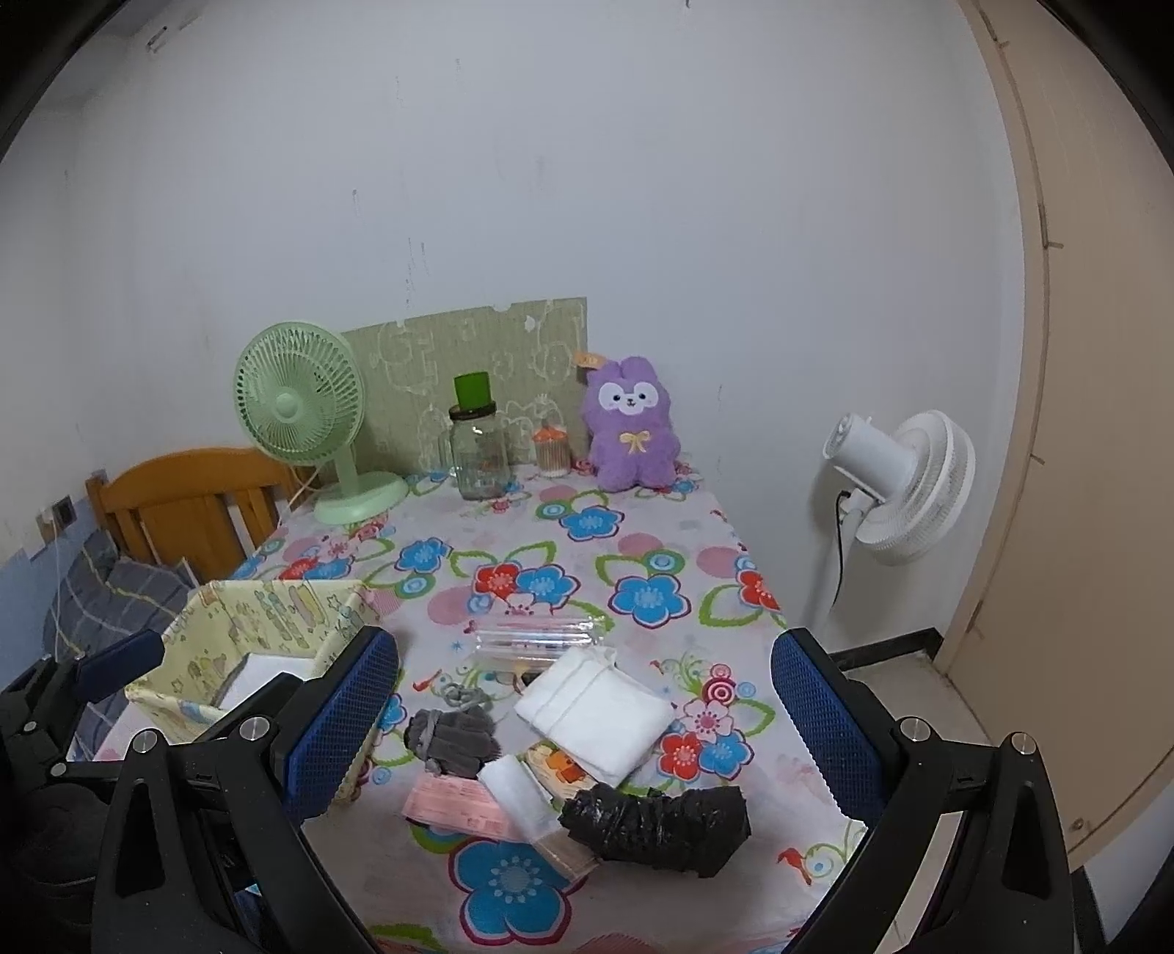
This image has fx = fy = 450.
> I'd like the distance from the camera to the purple plush rabbit at x=632, y=426.
656 mm
> distance camera the grey drawstring pouch at x=452, y=734
270 mm
> Hey, how wide's the purple plush rabbit at x=632, y=426?
127 mm
> Which object has the greater depth, the yellow fabric box at x=243, y=646 or the folded white cloth at x=595, y=716?
the yellow fabric box
> Quick one: the black crinkled roll at x=657, y=826 or the white floor fan at x=903, y=489, which is farther out from the camera?
the white floor fan
